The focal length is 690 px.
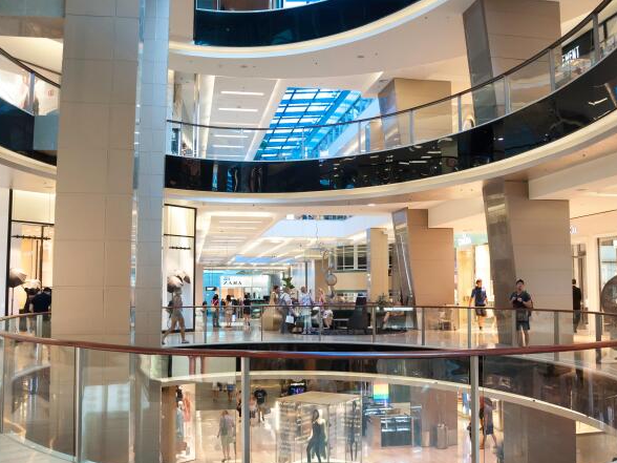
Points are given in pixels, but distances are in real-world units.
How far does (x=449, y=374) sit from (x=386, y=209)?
18.7 metres

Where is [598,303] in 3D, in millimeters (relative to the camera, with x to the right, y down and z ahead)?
(9482, 2368, 22280)

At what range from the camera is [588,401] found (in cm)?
705

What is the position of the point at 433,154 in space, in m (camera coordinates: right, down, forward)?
(3.03, -1.85, 16.52)

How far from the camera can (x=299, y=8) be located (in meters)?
18.3

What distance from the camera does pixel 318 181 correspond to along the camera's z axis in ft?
63.8

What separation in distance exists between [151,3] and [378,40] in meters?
6.20

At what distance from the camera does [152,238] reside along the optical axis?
1316 cm

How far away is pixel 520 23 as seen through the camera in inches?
573

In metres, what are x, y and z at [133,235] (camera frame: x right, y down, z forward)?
(-1.88, 0.04, 7.56)

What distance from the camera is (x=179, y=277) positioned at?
2013 cm

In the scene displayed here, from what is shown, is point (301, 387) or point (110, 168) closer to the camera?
point (301, 387)

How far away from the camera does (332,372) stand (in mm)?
5019

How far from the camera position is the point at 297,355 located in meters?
4.95

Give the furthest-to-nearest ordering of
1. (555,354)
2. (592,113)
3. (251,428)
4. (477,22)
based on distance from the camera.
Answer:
1. (477,22)
2. (592,113)
3. (555,354)
4. (251,428)

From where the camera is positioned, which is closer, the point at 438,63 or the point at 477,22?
the point at 477,22

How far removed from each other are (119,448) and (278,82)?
1819 cm

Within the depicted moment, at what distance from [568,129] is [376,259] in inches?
783

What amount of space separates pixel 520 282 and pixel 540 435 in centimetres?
689

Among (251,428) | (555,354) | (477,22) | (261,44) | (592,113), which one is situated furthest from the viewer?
(261,44)

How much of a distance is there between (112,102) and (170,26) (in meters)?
9.34

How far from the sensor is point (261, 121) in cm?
2881
